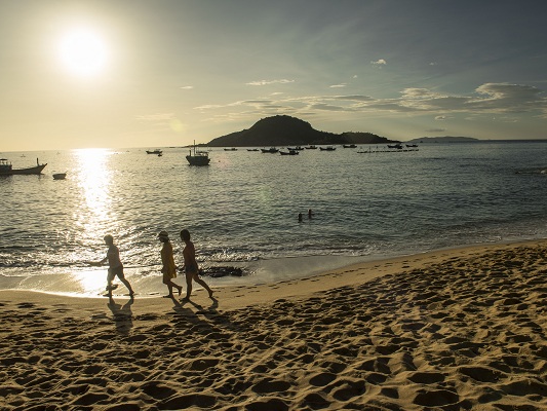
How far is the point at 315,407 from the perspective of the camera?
4.77m

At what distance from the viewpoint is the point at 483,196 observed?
113ft

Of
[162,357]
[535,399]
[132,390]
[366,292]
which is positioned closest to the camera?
[535,399]

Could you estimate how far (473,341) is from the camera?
246 inches

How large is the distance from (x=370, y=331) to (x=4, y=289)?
12376 millimetres

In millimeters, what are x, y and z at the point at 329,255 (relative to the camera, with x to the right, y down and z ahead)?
(2504, 2210, 16798)

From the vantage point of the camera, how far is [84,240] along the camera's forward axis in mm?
21132

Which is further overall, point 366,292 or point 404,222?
point 404,222

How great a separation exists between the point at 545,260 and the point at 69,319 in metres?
13.5

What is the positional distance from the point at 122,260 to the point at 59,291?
14.3 feet

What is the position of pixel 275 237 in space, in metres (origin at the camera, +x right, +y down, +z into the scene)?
(0.11, 1.76, 20.58)

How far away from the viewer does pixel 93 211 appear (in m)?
32.6

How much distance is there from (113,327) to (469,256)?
39.0 feet

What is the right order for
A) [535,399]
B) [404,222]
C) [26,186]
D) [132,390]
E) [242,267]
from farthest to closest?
[26,186], [404,222], [242,267], [132,390], [535,399]

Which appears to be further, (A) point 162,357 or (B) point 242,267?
(B) point 242,267

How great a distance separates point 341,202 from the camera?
3326cm

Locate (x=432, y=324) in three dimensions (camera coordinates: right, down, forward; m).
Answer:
(3.02, 2.25, 7.21)

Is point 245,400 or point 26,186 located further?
point 26,186

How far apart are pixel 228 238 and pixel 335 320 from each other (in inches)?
526

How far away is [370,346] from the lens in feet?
21.1

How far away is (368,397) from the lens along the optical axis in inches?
192

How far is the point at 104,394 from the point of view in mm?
5320

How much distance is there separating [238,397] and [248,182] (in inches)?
2036
